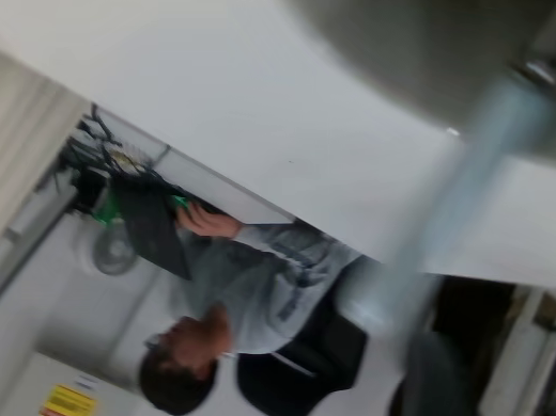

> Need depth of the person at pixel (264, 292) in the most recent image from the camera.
1.90m
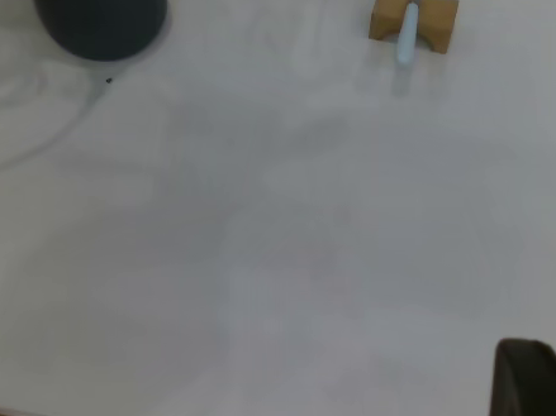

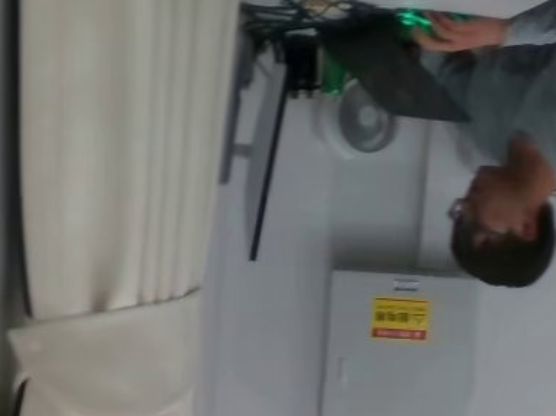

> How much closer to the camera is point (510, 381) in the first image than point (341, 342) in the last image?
1.92m
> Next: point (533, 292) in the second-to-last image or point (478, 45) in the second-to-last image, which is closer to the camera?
Point (533, 292) in the second-to-last image
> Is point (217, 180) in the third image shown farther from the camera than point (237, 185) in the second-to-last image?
Yes
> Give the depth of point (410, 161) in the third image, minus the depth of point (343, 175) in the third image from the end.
2.89m
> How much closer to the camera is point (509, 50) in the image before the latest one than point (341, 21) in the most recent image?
1.26m
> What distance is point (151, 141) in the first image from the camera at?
1.24m
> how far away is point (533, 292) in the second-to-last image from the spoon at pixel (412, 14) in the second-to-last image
0.21m
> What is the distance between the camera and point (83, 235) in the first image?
3.17m
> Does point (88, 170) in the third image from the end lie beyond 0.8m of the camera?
Yes
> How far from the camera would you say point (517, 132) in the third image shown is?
1.91m
